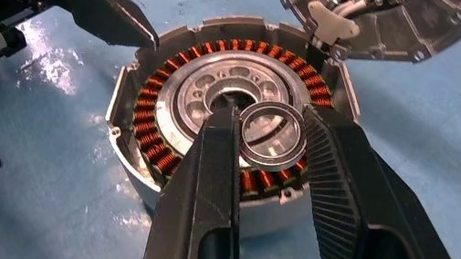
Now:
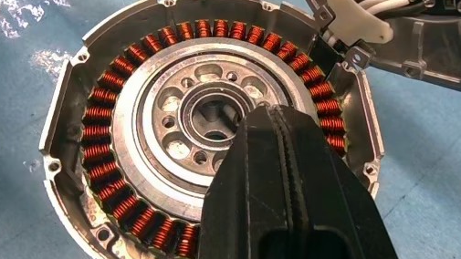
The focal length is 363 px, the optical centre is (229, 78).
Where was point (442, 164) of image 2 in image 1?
[427, 143]
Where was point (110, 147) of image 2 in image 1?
[154, 123]
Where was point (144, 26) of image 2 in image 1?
[178, 47]
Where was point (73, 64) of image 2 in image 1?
[128, 70]
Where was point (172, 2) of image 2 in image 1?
[199, 28]
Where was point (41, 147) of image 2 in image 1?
[107, 119]
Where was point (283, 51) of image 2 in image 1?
[283, 56]
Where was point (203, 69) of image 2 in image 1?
[222, 72]
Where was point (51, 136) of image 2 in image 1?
[113, 116]
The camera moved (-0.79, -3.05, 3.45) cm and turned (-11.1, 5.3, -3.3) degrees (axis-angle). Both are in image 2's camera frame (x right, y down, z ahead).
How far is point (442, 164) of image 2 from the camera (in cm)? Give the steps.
Match in image 1: (427, 143)
Lens distortion: small
Without the rotation = (427, 143) rotated by (11.1, -5.3, 3.3) degrees = (381, 80)
Shift in y = 80 - 164 = -84 px
Pixels from centre = 80 - 78 = 2 px
Depth = (focal length * move down - pixels from centre * move ahead) / shift = (363 * (-3.05) - 2 * 3.45) / (-84) = (-1107.15 - 6.9) / (-84) = -1114.05 / (-84) = 13.3 cm
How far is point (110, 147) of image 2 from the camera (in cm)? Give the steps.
Match in image 1: (154, 123)
Lens distortion: small
Without the rotation = (154, 123) rotated by (11.1, -5.3, 3.3) degrees = (118, 47)
Shift in y = 47 - 147 = -100 px
Pixels from centre = 47 - 78 = -31 px
Depth = (focal length * move down - pixels from centre * move ahead) / shift = (363 * (-3.05) - (-31) * 3.45) / (-100) = (-1107.15 - (-106.95)) / (-100) = -1000.2 / (-100) = 10.0 cm
